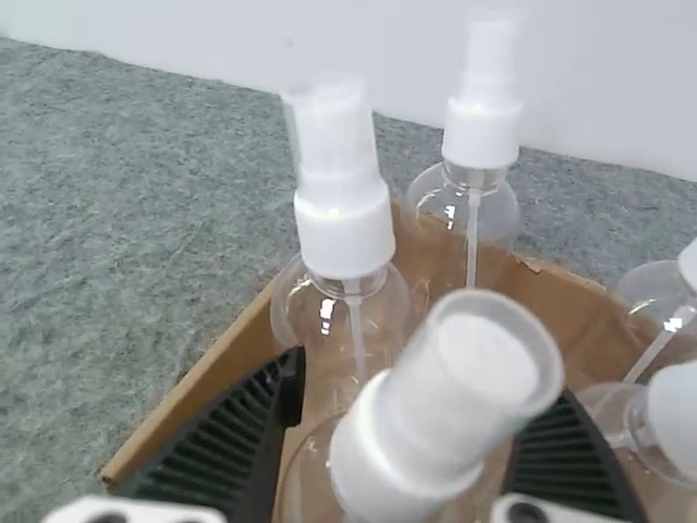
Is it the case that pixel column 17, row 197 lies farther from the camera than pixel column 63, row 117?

Nope

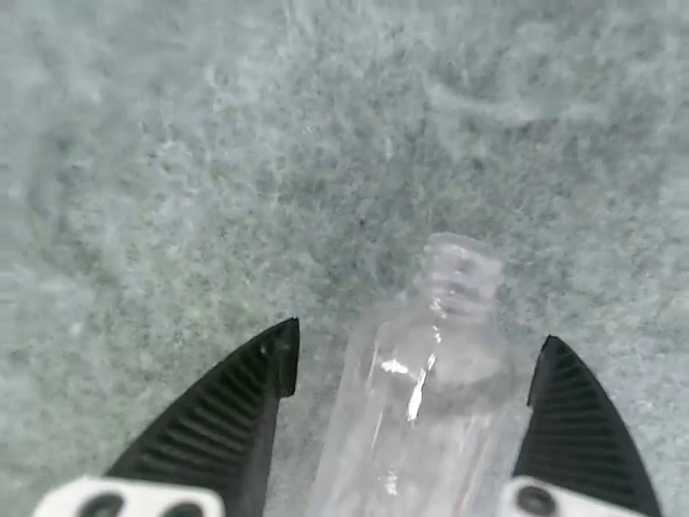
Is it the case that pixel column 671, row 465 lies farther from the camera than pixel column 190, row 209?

Yep

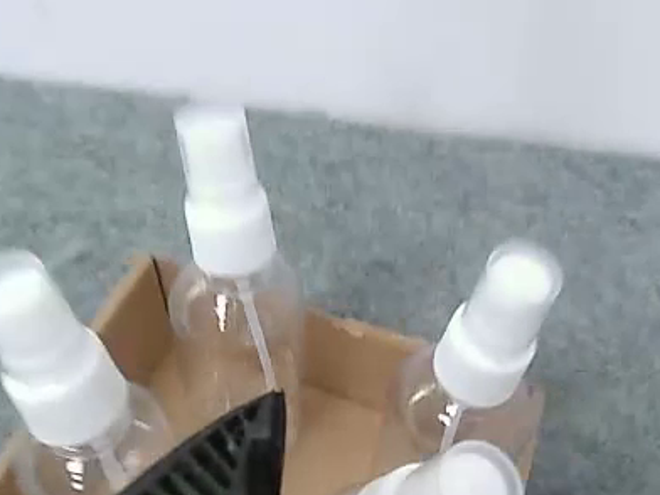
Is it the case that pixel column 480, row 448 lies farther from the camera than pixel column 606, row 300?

Nope

